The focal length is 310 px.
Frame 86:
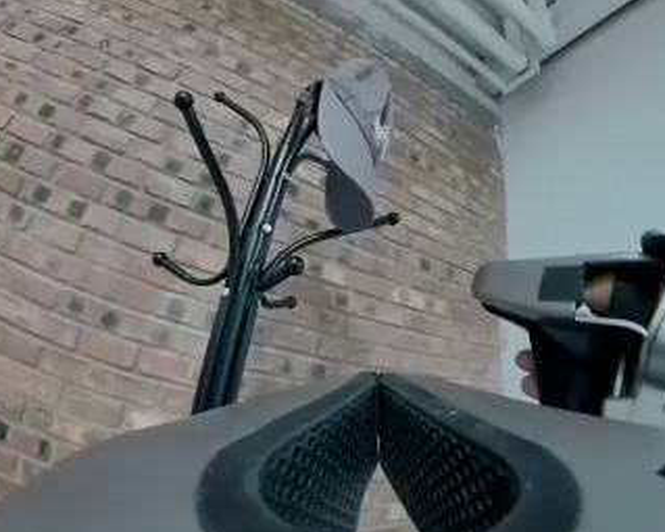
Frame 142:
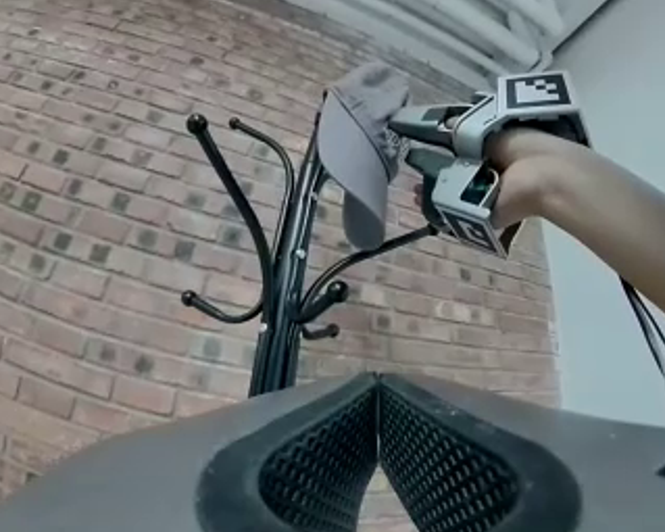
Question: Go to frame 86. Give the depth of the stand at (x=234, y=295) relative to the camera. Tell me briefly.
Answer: Roughly 0.405 metres from the viewpoint.

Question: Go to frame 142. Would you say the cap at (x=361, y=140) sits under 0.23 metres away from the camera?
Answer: no

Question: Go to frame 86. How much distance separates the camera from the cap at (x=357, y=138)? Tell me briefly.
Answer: Somewhere near 0.310 metres.

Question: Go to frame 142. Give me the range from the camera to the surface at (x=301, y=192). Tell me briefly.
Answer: The camera is 0.456 metres from the surface at (x=301, y=192).

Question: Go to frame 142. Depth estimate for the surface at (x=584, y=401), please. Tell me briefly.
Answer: About 0.803 metres from the camera.

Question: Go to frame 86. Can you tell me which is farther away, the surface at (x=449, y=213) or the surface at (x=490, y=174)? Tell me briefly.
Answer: The surface at (x=490, y=174) is further away.

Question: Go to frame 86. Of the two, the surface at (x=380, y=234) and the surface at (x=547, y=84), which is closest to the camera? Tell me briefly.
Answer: The surface at (x=380, y=234) is in front.

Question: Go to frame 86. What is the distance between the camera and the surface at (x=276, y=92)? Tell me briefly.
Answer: The depth is 0.823 metres.

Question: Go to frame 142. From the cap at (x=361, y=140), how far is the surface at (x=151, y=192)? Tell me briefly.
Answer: Approximately 0.535 metres.

